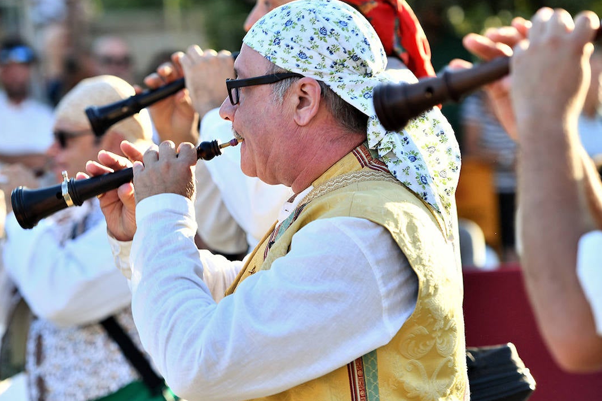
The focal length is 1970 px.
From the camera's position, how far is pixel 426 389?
14.2ft

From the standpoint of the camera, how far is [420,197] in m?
4.59

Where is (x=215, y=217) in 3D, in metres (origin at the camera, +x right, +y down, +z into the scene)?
(-0.32, 0.06, 7.24)

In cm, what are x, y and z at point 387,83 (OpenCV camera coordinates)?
(20, -27, 460)

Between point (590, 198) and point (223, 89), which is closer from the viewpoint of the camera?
point (590, 198)

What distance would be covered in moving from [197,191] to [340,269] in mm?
3075

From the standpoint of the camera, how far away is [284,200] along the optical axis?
614 cm

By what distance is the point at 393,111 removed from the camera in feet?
12.1

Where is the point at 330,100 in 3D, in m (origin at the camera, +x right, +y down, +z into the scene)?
(0.07, -0.24, 4.69)

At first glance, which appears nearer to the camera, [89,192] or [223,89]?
[89,192]

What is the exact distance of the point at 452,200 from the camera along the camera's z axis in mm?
4826

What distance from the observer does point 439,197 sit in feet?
15.3

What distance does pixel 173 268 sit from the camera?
4371mm

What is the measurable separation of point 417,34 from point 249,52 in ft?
5.44

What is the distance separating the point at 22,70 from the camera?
1631 centimetres

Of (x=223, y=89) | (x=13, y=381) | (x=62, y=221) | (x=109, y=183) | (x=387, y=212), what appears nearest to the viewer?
(x=387, y=212)

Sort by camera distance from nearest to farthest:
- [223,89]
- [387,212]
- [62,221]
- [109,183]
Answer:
[387,212]
[109,183]
[223,89]
[62,221]

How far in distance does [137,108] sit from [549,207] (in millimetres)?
3617

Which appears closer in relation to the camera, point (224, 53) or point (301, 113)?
point (301, 113)

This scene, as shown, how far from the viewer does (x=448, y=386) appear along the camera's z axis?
4.44 meters

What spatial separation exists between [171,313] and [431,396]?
1.99 ft

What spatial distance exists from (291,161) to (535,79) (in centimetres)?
147

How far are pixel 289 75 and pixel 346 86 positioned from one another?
163 mm
